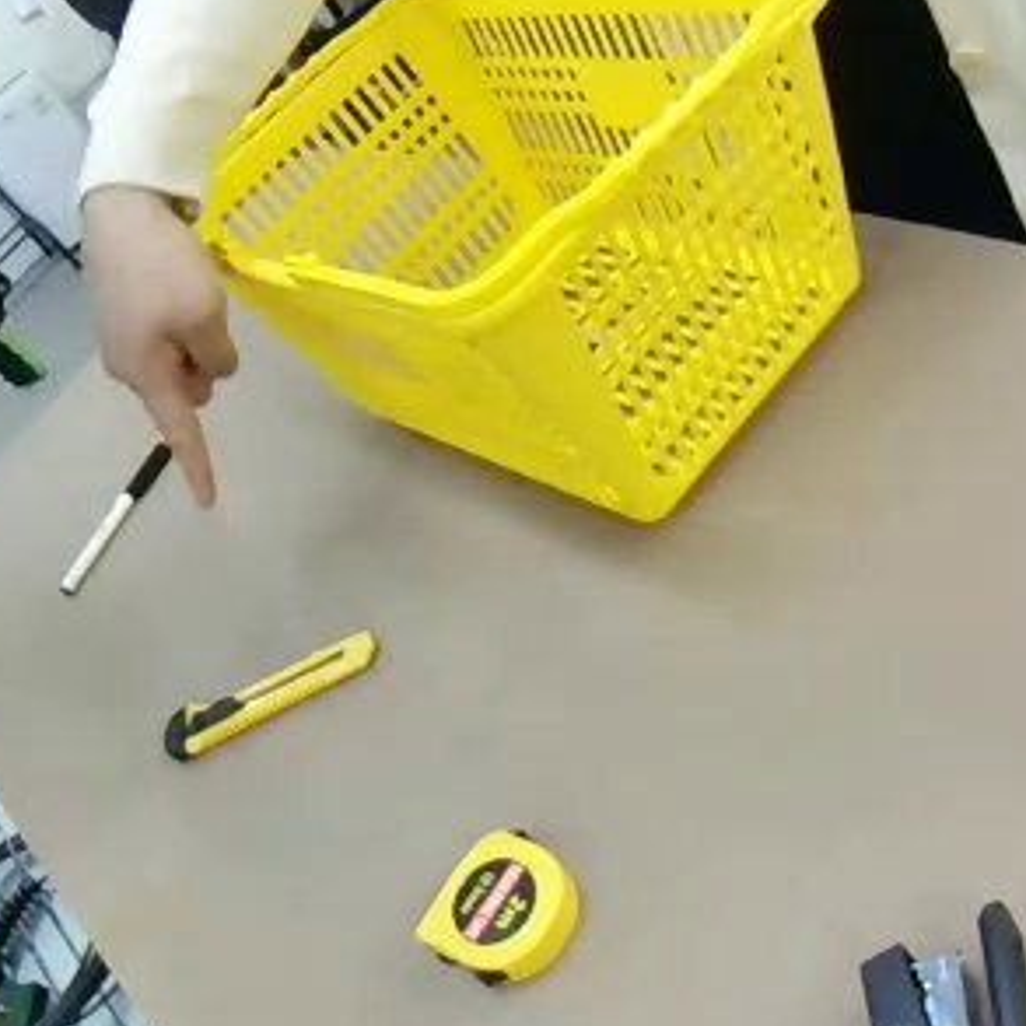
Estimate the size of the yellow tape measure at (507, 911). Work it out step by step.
Physical size ~ 5.7 cm
Edge pixels: (470, 967), (548, 851)
Apparent size = sqrt((548 - 470)**2 + (967 - 851)**2) = 140 px
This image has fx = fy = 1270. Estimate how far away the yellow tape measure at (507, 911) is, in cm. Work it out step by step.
Depth = focal length * physical size / apparent size = 1270 * 5.7 / 140 = 51.7 cm
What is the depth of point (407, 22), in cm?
73.0
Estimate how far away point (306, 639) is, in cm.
71.7
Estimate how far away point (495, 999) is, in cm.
52.2
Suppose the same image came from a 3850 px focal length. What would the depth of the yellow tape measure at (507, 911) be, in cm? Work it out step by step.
Depth = focal length * physical size / apparent size = 3850 * 5.7 / 140 = 156.8 cm
